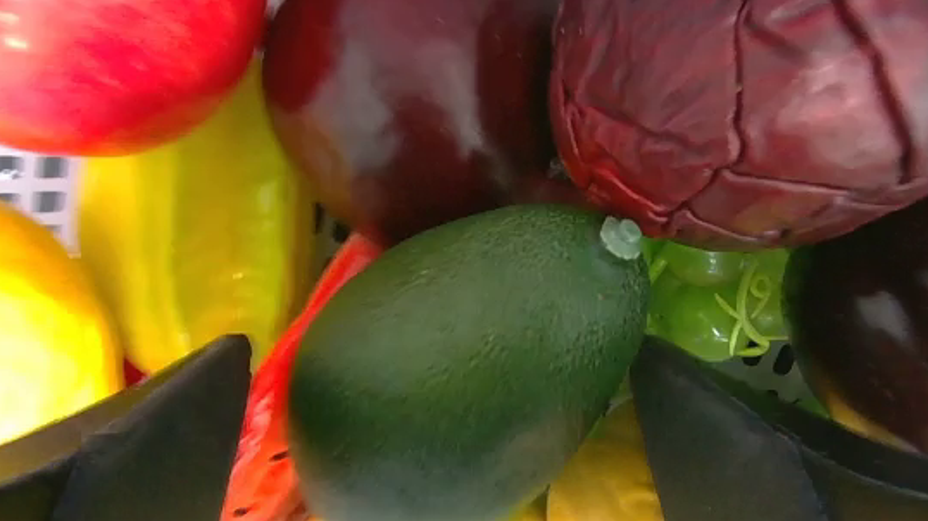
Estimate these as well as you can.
<question>Slicing the image top to bottom at a point between the green fruit @ (452, 375) and the yellow fruit @ (0, 332), would the green fruit @ (452, 375) be in the left or right half?</question>
<answer>right</answer>
<question>When the green fruit @ (452, 375) is pulled away from the yellow fruit @ (0, 332), which side of the green fruit @ (452, 375) goes last, left or right?</question>
<answer>left</answer>
